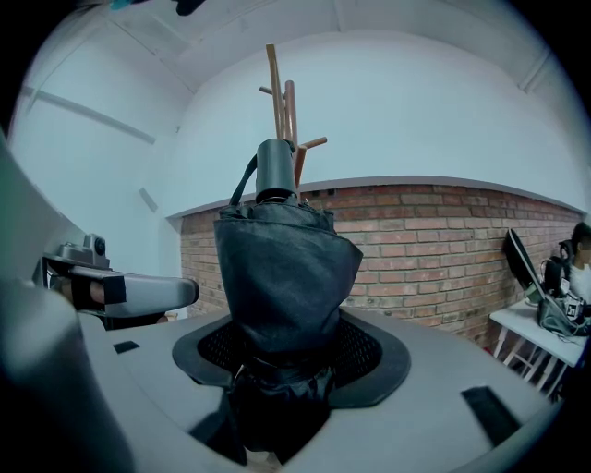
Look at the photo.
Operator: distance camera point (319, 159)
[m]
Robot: 0.515 m
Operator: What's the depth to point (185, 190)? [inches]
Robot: 30.8 in
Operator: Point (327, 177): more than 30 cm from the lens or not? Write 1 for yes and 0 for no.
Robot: 1
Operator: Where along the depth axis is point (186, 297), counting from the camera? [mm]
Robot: 88 mm
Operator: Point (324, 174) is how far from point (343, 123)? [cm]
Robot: 26.4 cm
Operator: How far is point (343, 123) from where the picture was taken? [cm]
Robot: 49.0 cm
